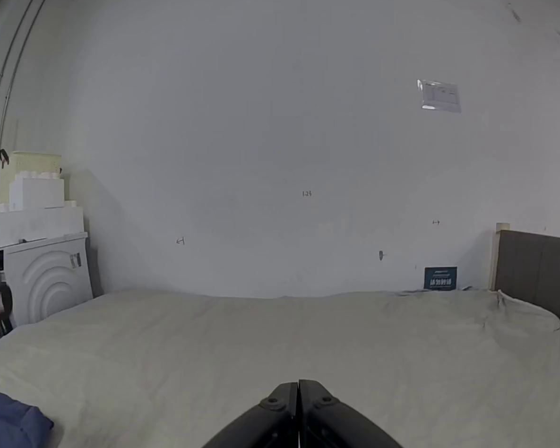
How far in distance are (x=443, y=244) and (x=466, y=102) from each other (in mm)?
748

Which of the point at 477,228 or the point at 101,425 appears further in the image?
the point at 477,228

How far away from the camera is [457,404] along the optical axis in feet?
1.152

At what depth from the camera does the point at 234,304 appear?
3.508ft

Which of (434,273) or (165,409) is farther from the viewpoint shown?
(434,273)

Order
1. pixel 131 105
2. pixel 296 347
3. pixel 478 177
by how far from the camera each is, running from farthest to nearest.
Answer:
pixel 131 105
pixel 478 177
pixel 296 347

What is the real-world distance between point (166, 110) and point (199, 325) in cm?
112.3

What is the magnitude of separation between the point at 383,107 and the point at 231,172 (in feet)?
2.553

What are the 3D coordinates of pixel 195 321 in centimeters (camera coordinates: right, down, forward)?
(-30.6, 33.6, 88.1)

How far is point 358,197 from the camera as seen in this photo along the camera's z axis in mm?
1175

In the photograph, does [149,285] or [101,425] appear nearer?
[101,425]

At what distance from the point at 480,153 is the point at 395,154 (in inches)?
18.08

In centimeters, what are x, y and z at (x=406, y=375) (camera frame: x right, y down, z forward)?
(27.7, 32.7, 48.0)

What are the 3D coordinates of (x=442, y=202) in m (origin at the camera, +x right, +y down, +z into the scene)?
(0.753, -0.122, 1.109)

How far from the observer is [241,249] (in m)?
1.263

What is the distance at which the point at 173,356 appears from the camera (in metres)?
0.626

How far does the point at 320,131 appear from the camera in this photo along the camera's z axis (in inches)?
47.02

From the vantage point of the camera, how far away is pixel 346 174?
46.52 inches

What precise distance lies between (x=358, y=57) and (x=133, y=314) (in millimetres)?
1528

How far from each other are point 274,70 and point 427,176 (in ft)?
2.940

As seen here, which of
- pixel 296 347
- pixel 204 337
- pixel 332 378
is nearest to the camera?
pixel 332 378

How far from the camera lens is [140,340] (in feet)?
2.330

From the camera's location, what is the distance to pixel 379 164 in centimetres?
115.5
